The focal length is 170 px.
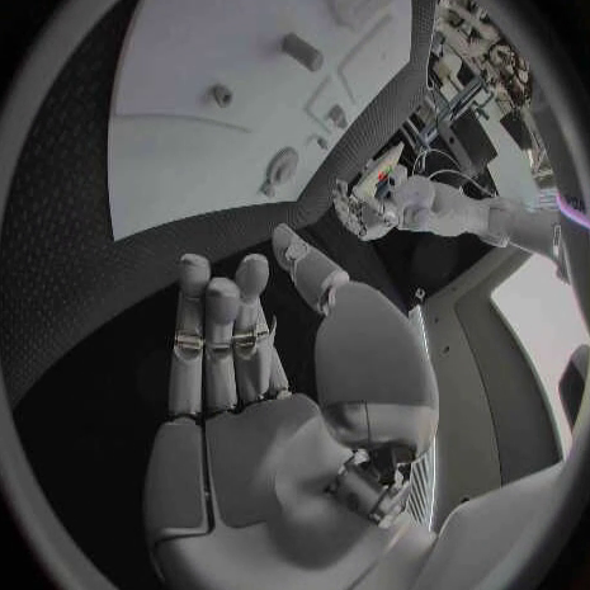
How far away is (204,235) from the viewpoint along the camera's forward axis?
0.250m

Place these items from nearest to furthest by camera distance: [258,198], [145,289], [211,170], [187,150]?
[187,150] < [211,170] < [145,289] < [258,198]

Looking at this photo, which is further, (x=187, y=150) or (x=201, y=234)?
(x=201, y=234)

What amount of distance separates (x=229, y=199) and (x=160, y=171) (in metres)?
0.120

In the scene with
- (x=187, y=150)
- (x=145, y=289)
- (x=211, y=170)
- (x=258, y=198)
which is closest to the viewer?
(x=187, y=150)

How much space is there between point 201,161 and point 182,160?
23 millimetres

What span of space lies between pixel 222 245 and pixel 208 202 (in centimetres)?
12.6

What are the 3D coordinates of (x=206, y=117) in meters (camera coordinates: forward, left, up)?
(0.104, 0.075, 0.122)

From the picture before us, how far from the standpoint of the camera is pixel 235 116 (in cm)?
12.4

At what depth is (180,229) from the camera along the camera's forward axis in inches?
7.79

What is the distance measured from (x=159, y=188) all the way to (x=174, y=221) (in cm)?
6.0

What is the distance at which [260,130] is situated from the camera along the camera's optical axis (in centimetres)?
16.4

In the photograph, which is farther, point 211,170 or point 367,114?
point 367,114

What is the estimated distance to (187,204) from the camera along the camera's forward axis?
6.72 inches

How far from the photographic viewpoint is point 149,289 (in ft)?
0.716

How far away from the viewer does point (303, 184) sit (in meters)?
0.372

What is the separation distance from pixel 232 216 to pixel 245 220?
4.5 cm

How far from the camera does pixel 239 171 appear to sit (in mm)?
198

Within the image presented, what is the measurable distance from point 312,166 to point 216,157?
0.783 feet

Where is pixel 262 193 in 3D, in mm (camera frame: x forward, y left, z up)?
(279, 58, 144)

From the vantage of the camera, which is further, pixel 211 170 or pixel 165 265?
pixel 165 265

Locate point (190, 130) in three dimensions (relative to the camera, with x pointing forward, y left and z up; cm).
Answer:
(10.5, 8.9, 11.4)

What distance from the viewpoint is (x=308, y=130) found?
0.221 m
